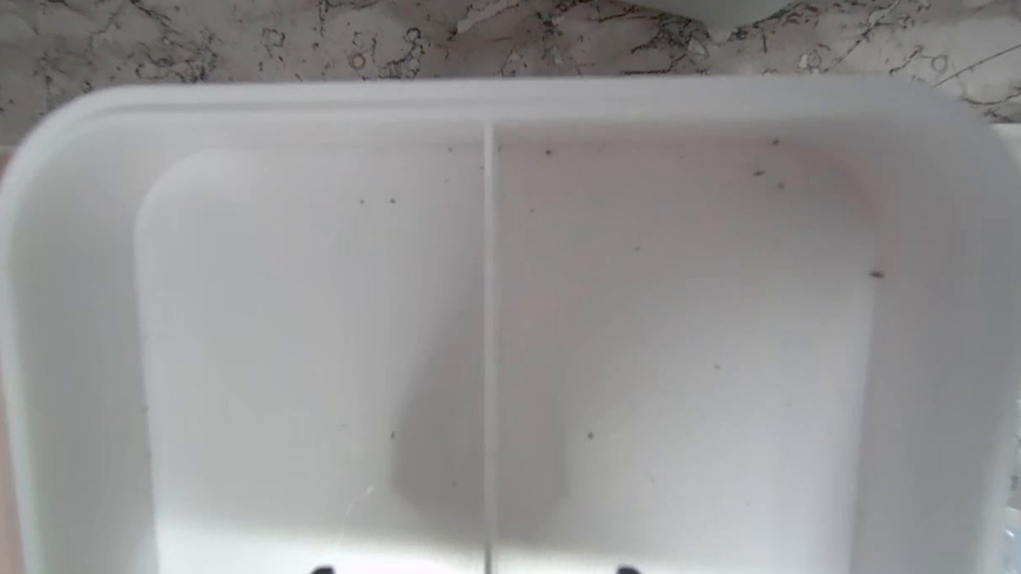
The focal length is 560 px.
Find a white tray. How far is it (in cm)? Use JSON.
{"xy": [478, 339], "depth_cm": 11.5}
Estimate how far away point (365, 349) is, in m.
0.115
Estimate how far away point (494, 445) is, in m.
0.116
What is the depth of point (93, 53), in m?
0.219
